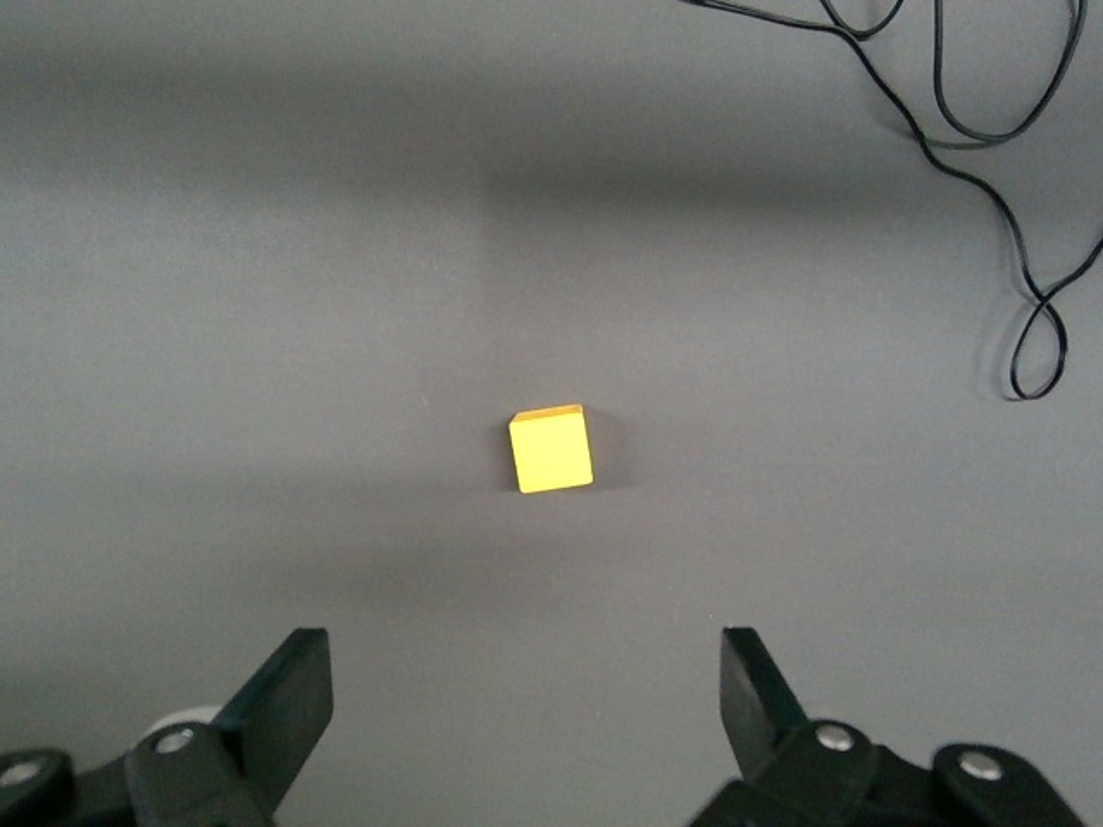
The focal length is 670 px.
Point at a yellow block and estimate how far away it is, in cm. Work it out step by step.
Pixel: (548, 440)
Edge pixels: (515, 454), (586, 443)
Span in the image = sqrt((586 - 515)^2 + (454 - 443)^2) = 72 px
True span ≈ 4.9 cm
Depth = focal length * true span / span in the image = 670 * 4.9 / 72 = 45.6 cm
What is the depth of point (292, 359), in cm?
49.8
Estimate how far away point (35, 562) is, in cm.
52.5
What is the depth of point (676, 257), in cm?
48.2
